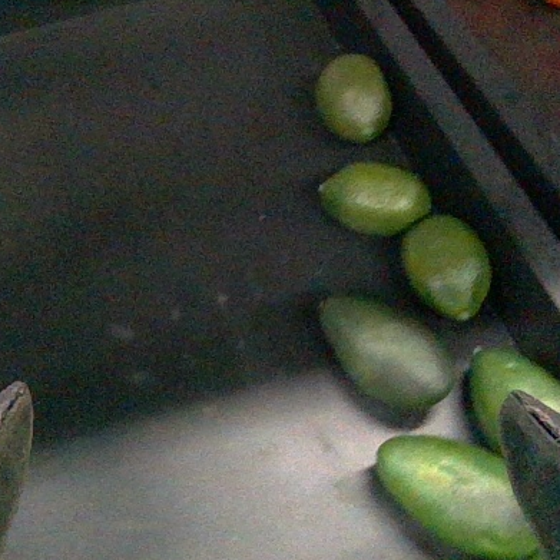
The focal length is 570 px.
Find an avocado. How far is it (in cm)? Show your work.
Location: (384, 351)
Edges: (320, 322), (452, 388)
Size in the image = √((452 − 320)² + (388 − 322)²) = 148 px
True size ≈ 9.4 cm
Distance = focal length × true size ÷ size in the image = 570 × 9.4 ÷ 148 = 36.2 cm
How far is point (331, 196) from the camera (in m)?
0.450
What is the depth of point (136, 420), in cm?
40.7
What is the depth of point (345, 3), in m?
0.551
